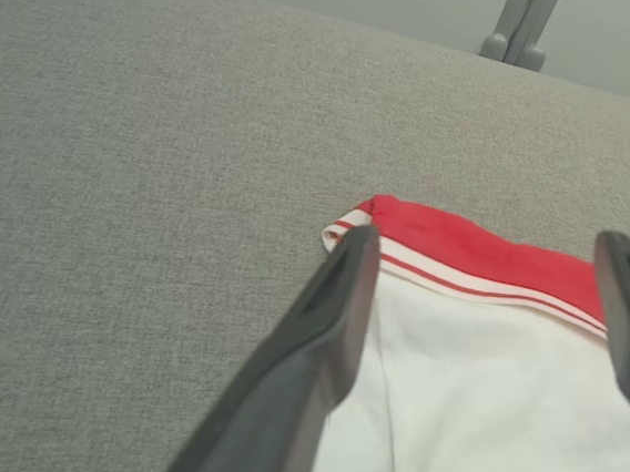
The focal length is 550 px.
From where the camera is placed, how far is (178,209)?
27.9 cm

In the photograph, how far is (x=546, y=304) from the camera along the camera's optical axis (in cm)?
23.8

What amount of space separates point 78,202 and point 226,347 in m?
0.10

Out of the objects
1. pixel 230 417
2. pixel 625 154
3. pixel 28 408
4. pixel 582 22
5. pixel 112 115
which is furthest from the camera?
pixel 582 22

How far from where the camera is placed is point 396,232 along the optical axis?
0.830ft

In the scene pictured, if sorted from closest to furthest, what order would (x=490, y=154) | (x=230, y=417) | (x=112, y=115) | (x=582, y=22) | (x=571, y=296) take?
(x=230, y=417)
(x=571, y=296)
(x=112, y=115)
(x=490, y=154)
(x=582, y=22)

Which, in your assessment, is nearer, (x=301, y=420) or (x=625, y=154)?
(x=301, y=420)

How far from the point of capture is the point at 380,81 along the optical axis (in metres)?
0.39

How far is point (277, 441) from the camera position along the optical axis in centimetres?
6.9

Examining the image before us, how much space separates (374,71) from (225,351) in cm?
24.3

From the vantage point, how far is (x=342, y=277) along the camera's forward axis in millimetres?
93

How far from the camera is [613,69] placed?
81.7 centimetres

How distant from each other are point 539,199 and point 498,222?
42mm

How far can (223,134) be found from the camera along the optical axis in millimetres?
318

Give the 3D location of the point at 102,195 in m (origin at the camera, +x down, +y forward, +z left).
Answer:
(-0.019, 0.279, 0.093)

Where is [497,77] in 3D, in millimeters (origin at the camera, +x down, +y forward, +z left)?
(-139, 442, -154)

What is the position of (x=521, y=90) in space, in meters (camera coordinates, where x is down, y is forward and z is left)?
(-0.126, 0.433, -0.173)

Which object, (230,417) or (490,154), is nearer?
(230,417)

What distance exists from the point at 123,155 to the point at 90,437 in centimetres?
13.9

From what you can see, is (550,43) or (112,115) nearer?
(112,115)

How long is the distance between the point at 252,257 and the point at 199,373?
0.06m

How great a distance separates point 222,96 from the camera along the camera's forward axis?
1.119ft

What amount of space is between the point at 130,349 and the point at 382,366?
0.318 ft
